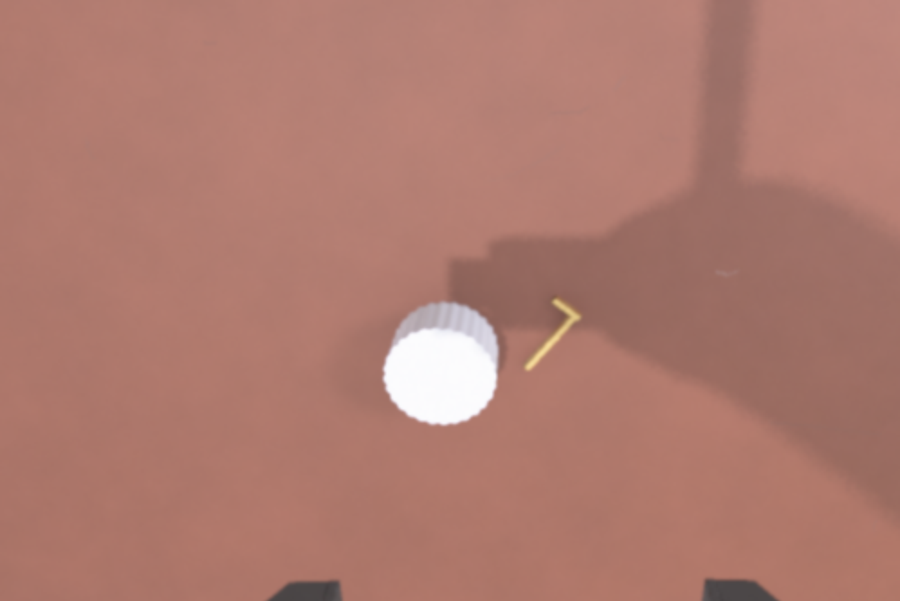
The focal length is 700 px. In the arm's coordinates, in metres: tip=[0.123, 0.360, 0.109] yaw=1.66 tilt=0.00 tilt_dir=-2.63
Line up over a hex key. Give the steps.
Hex key: pixel (556, 332)
Spot straight below the gripper: (524, 285)
Gap right in the image ≈ 0.013 m
Gap up in the image ≈ -0.020 m
Image right, in the arm's axes = (cos(yaw), sin(yaw)) = (cos(1.66), sin(1.66)) = (-0.089, 0.996)
Image up, in the arm's axes = (-sin(yaw), cos(yaw)) = (-0.996, -0.089)
Move = gap right × image right + gap up × image up = 0.013 × (-0.089, 0.996) + (-0.020) × (-0.996, -0.089) = (0.019, 0.015) m
Goal = tip + move = (0.123, 0.360) + (0.019, 0.015) = (0.142, 0.375) m
Length of the move = √(0.019² + 0.015²) = 0.024 m
Already lined up (within 0.02 m)? 0.024 ≥ 0.02, so no
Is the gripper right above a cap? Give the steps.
Cap: pixel (442, 363)
Spot straight below the gripper: (524, 285)
Gap right in the image ≈ -0.032 m
Gap up in the image ≈ -0.023 m
Image right, in the arm's axes = (cos(yaw), sin(yaw)) = (cos(1.66), sin(1.66)) = (-0.089, 0.996)
Image up, in the arm's axes = (-sin(yaw), cos(yaw)) = (-0.996, -0.089)
Move = gap right × image right + gap up × image up = -0.032 × (-0.089, 0.996) + (-0.023) × (-0.996, -0.089) = (0.026, -0.030) m
Goal = tip + move = (0.123, 0.360) + (0.026, -0.030) = (0.149, 0.330) m
Length of the move = √(0.026² + (-0.030)²) = 0.040 m
Lined up (within 0.02 m)? 0.040 ≥ 0.02, so no
